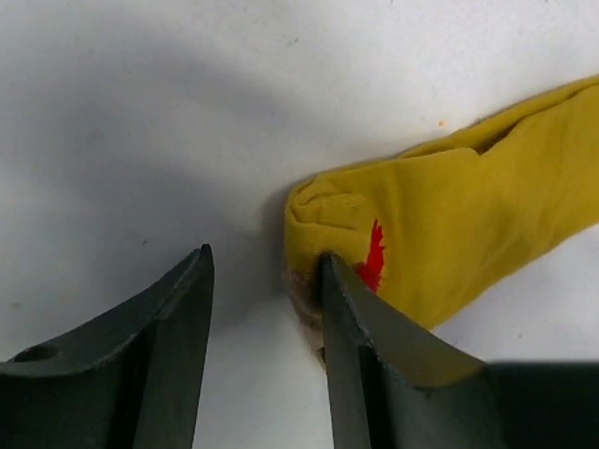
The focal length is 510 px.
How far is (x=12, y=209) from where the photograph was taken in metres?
0.12

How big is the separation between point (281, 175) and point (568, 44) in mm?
152

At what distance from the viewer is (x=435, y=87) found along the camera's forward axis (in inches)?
7.28

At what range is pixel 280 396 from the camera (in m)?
0.20

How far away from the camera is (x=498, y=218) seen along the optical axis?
0.21 m

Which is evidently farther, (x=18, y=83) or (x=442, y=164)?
(x=442, y=164)

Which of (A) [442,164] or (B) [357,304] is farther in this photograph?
(A) [442,164]

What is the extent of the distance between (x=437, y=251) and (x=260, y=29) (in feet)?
0.34

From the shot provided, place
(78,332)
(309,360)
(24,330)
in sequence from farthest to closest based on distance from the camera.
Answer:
(309,360)
(24,330)
(78,332)

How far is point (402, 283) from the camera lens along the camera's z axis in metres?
0.19

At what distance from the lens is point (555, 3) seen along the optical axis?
20.6 centimetres

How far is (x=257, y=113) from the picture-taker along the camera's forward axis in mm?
148

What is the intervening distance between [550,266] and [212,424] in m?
0.20

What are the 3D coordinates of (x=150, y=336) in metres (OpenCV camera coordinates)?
(-0.025, 0.019, 0.085)

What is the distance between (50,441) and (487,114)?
19.7 centimetres

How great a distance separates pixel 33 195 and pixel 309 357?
11.9 cm

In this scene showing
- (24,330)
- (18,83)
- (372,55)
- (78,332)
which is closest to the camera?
(78,332)

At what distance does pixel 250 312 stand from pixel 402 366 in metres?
0.11

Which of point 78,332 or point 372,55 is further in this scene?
point 372,55

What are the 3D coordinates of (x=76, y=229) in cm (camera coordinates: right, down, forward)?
(-5.8, 0.1, 13.0)

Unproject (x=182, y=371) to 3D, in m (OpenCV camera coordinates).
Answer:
(-0.024, 0.030, 0.105)

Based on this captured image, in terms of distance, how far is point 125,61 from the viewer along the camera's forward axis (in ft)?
0.40

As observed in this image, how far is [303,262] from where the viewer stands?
157 mm
